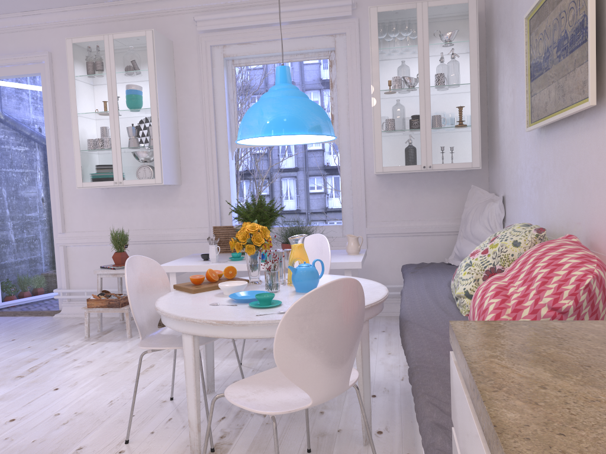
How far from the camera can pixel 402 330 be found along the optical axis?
2.40m

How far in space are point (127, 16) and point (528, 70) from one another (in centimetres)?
365

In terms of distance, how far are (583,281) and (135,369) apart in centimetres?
276

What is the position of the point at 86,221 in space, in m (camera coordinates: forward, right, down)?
(5.08, -2.10, -0.05)

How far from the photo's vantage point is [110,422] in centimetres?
266

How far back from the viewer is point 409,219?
4.57m

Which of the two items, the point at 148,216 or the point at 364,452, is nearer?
the point at 364,452

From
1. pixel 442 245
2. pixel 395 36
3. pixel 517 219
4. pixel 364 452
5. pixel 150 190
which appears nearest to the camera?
pixel 364 452

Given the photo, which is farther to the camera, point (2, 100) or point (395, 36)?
point (2, 100)

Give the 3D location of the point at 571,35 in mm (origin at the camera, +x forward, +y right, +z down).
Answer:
(2145, 1097, -782)

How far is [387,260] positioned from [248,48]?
89.4 inches

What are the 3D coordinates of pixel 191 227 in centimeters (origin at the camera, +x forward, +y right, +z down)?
(491, -104, 0)

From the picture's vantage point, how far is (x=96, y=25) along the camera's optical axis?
4912 mm

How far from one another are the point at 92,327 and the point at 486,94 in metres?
3.96

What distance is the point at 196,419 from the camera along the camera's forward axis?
2.22 meters

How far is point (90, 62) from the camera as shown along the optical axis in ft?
14.9

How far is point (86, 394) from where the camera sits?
306cm

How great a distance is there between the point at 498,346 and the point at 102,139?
14.2ft

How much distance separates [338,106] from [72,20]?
2643 millimetres

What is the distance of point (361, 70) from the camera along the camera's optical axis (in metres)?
4.54

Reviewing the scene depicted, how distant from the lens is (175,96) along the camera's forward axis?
4.82 m

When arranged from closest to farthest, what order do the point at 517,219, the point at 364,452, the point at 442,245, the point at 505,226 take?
the point at 364,452 < the point at 517,219 < the point at 505,226 < the point at 442,245
